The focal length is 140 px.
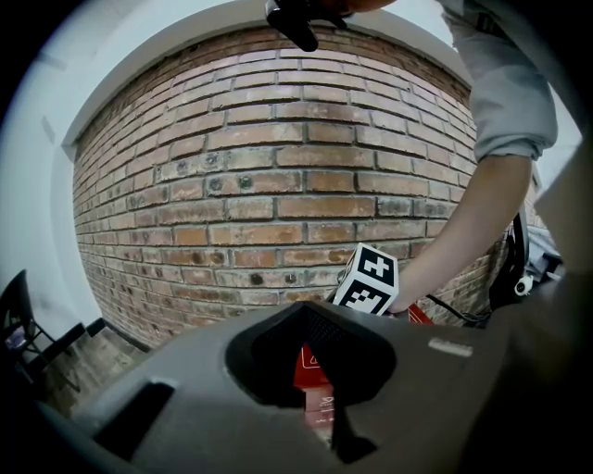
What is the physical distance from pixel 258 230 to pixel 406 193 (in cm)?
39.4

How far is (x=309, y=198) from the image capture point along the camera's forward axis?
0.310m

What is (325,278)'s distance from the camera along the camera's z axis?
347mm

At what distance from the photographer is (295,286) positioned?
0.349 m

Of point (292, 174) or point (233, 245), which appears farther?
point (233, 245)

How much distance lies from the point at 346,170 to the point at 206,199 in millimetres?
343

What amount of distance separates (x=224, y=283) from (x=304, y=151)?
0.392 metres

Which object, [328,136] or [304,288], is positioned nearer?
[328,136]

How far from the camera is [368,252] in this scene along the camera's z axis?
186 millimetres

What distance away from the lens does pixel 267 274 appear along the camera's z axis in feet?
1.118

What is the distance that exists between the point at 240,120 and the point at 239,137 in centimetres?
4.7

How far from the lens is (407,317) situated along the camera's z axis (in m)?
0.185

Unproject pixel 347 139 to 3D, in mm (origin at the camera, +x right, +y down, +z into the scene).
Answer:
(117, -228, 284)

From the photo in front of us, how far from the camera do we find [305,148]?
0.287 metres

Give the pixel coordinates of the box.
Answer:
(310,367)

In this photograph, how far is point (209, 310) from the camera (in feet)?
1.192

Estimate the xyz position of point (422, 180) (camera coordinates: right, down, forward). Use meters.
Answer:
(0.348, -0.156, 0.304)
